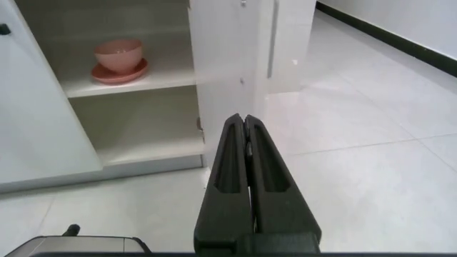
Question: Would cropping away the left half of this picture keep the pink plate @ [103, 75] in view?
Answer: no

Question: If you counted objects on each side of the photo's vertical midline, which side's count, left or right, would leave out the black drawer handle?
Answer: right

Question: In photo terms, if a rope tied to the pink plate @ [103, 75] is pulled rightwards, does the pink plate @ [103, 75] move away from the centre or toward the centre?
Answer: toward the centre

